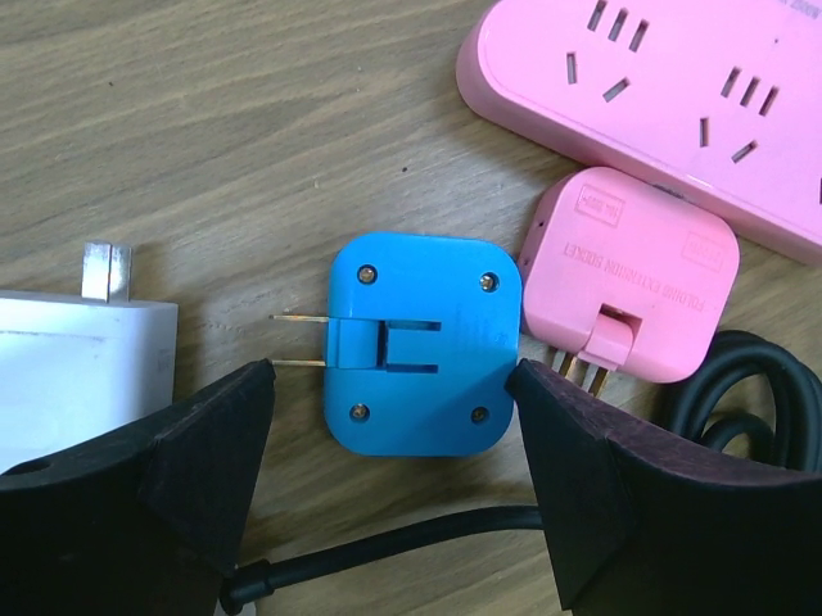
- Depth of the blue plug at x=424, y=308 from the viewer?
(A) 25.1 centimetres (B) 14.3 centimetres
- (B)
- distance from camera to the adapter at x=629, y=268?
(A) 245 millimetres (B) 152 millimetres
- (B)
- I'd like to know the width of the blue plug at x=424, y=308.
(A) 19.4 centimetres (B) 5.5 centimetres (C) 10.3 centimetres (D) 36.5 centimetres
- (B)
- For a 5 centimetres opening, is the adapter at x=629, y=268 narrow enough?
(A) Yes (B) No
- (B)
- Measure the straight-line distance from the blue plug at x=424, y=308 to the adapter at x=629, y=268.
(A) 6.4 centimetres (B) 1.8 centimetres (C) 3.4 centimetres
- (A)
